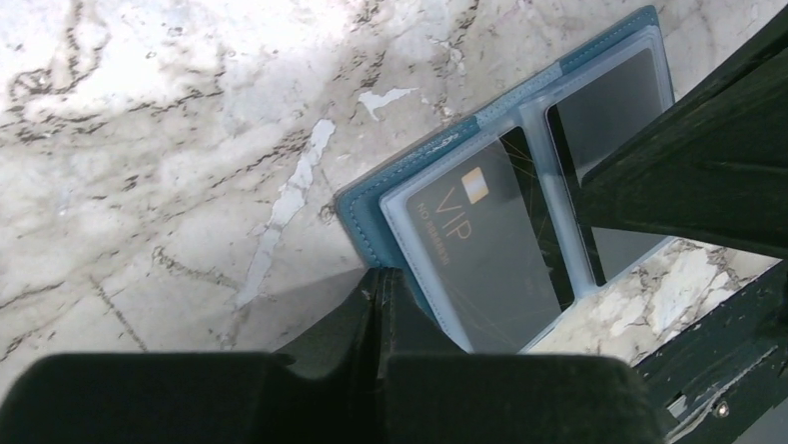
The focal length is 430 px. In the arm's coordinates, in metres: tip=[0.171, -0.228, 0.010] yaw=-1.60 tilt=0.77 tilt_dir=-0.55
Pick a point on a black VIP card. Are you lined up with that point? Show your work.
Black VIP card: pixel (478, 212)
Where the gripper would land, going straight down: (377, 274)
Error right in the image ≈ 0.037 m
Error up in the image ≈ 0.020 m
Image right, in the arm's axes = (cos(yaw), sin(yaw)) = (cos(-1.60), sin(-1.60)) = (-0.029, -1.000)
Image up, in the arm's axes = (-sin(yaw), cos(yaw)) = (1.000, -0.029)
Move = error right · image right + error up · image up = 0.037 · (-0.029, -1.000) + 0.020 · (1.000, -0.029) = (0.019, -0.038) m
Target = tip + move = (0.171, -0.228) + (0.019, -0.038) = (0.190, -0.266) m
Length of the move = √(0.019² + (-0.038)²) = 0.042 m
Lined up (within 0.02 m)? 0.042 ≥ 0.02, so no
